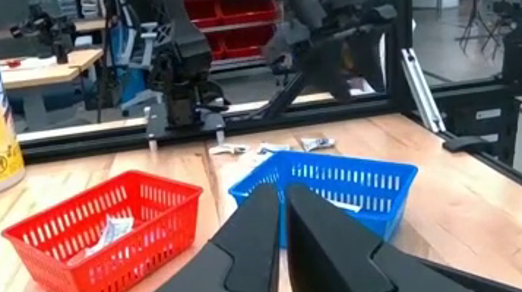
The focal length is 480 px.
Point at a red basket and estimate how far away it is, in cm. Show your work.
Location: (53, 235)
Edges: (32, 276), (199, 195)
Apparent size = sqrt((199 - 32)^2 + (276 - 195)^2) = 186 px
Actual size ≈ 15.8 cm
Distance = focal length * actual size / apparent size = 480 * 15.8 / 186 = 40.8 cm
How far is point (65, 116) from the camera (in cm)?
231.5
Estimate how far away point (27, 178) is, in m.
0.678
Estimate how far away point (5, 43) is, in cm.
232.9
